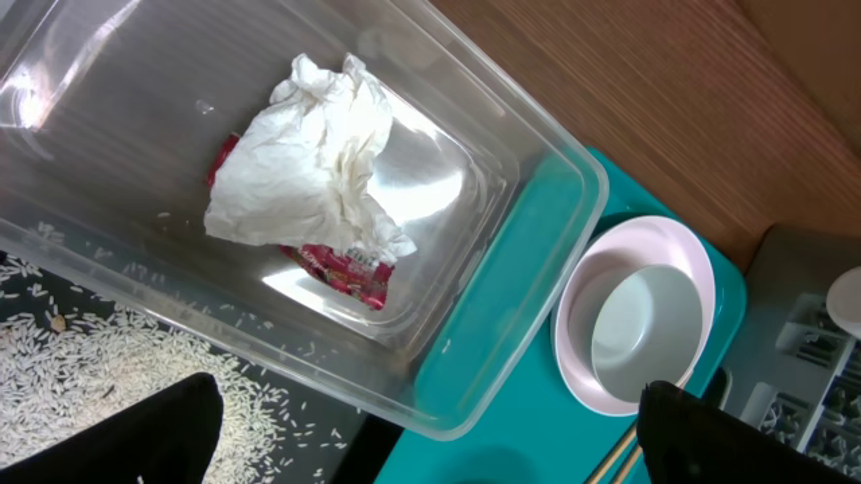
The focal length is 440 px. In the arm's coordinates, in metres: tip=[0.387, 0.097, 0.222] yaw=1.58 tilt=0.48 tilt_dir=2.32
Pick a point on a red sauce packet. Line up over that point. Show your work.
Red sauce packet: at (354, 274)
Where the gripper would land: (321, 256)
Error right in the picture ≈ 0.021 m
Error up in the picture ≈ -0.013 m
Picture right, in the arm's axes = (cos(yaw), sin(yaw)) = (cos(1.58), sin(1.58)) = (-0.009, 1.000)
Picture up, in the arm's axes = (-sin(yaw), cos(yaw)) = (-1.000, -0.009)
Move = error right · picture right + error up · picture up = 0.021 · (-0.009, 1.000) + (-0.013) · (-1.000, -0.009) = (0.013, 0.021) m
New position = tip + move = (0.387, 0.097) + (0.013, 0.021) = (0.400, 0.118) m
Distance to move = √(0.013² + 0.021²) = 0.025 m
Lined up to begin with (within 0.02 m)? 0.025 ≥ 0.02, so no
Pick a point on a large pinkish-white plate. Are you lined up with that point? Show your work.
Large pinkish-white plate: at (650, 241)
Where the gripper would land: (321, 256)
Error right in the picture ≈ 0.295 m
Error up in the picture ≈ -0.005 m (as if seen from straight overhead; perspective puts the point's pixel above the landing spot)
Picture right, in the arm's axes = (cos(yaw), sin(yaw)) = (cos(1.58), sin(1.58)) = (-0.009, 1.000)
Picture up, in the arm's axes = (-sin(yaw), cos(yaw)) = (-1.000, -0.009)
Move = error right · picture right + error up · picture up = 0.295 · (-0.009, 1.000) + (-0.005) · (-1.000, -0.009) = (0.002, 0.295) m
New position = tip + move = (0.387, 0.097) + (0.002, 0.295) = (0.389, 0.392) m
Distance to move = √(0.002² + 0.295²) = 0.295 m
Lined up (within 0.02 m)? 0.295 ≥ 0.02, so no
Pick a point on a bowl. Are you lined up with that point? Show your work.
Bowl: at (650, 316)
Where the gripper would land: (321, 256)
Error right in the picture ≈ 0.303 m
Error up in the picture ≈ -0.077 m
Picture right, in the arm's axes = (cos(yaw), sin(yaw)) = (cos(1.58), sin(1.58)) = (-0.009, 1.000)
Picture up, in the arm's axes = (-sin(yaw), cos(yaw)) = (-1.000, -0.009)
Move = error right · picture right + error up · picture up = 0.303 · (-0.009, 1.000) + (-0.077) · (-1.000, -0.009) = (0.074, 0.304) m
New position = tip + move = (0.387, 0.097) + (0.074, 0.304) = (0.461, 0.401) m
Distance to move = √(0.074² + 0.304²) = 0.313 m
Lined up (within 0.02 m)? 0.313 ≥ 0.02, so no
